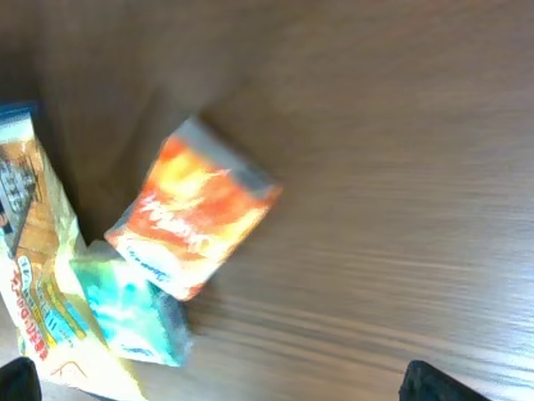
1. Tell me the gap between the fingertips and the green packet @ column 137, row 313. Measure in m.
approx 0.148 metres
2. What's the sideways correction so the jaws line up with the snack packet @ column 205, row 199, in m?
From here, 0.006 metres left.
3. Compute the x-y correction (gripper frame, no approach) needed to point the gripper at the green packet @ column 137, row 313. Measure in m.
You'd move 0.046 metres left and 0.070 metres down.
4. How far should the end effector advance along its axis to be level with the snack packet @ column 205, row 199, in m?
Something like 0.099 metres.
